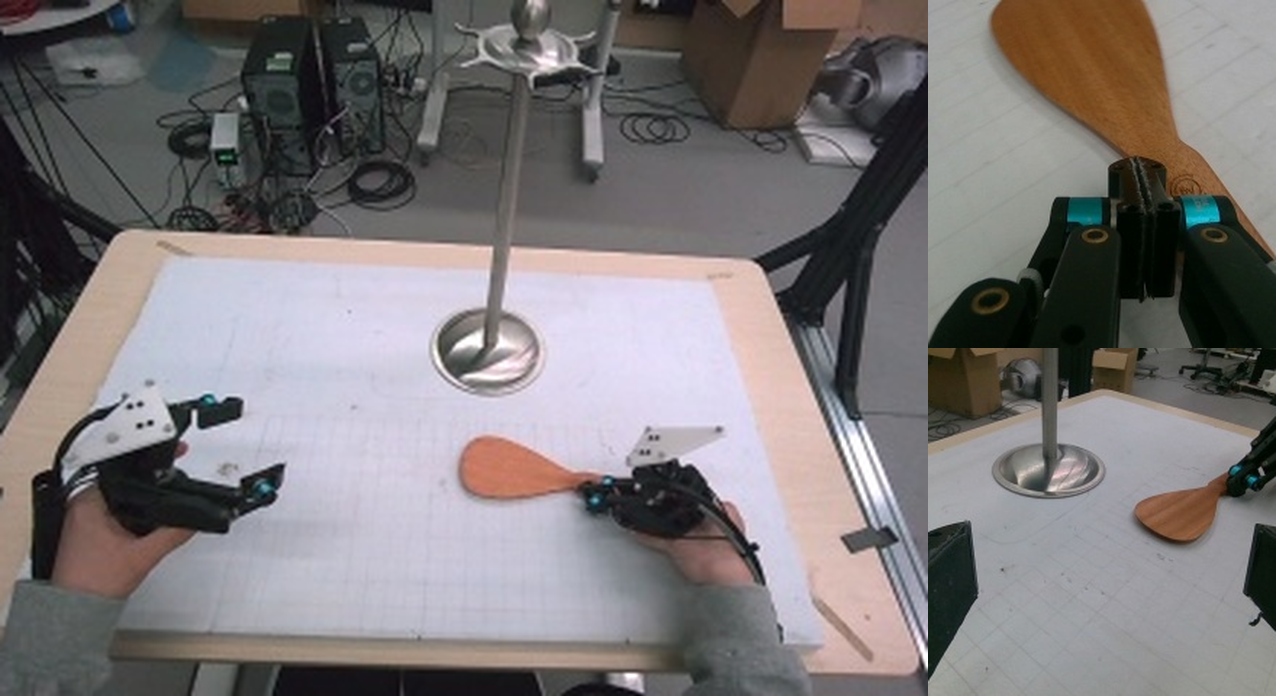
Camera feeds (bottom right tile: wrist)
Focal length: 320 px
the point at (1021, 405) z distance from camera: 233.3 centimeters
distance between the blade at (1176, 512) and the point at (1021, 405): 227.3 centimeters
farther of the point at (1053, 656) and the blade at (1176, 512): the blade at (1176, 512)
the point at (1183, 634) depth: 24.2 centimeters
shallower of the point at (1173, 548) and the point at (1265, 518): the point at (1173, 548)
